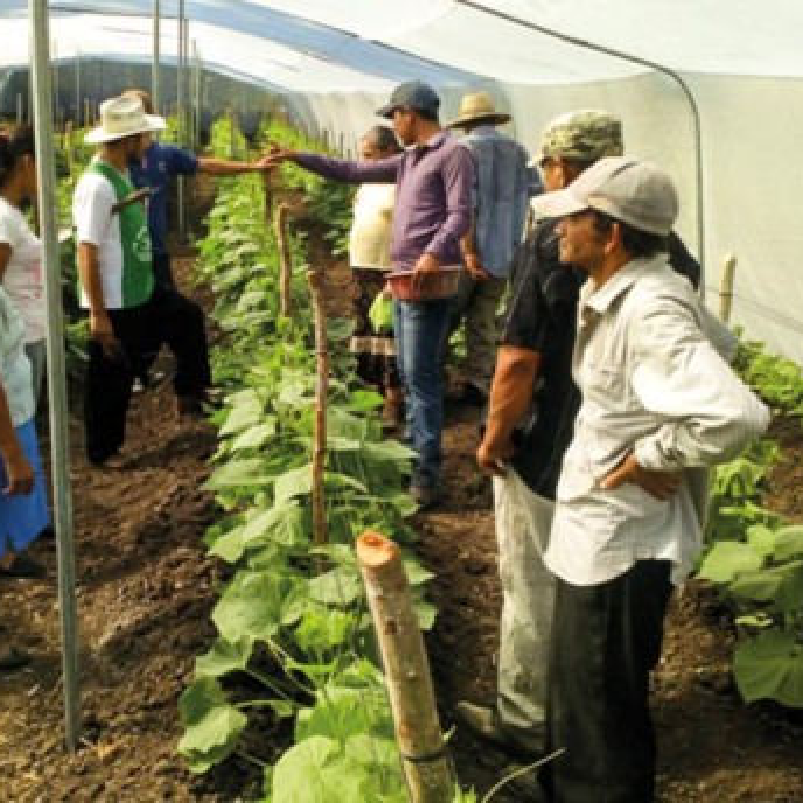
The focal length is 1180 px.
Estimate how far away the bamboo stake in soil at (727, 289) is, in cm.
467.6
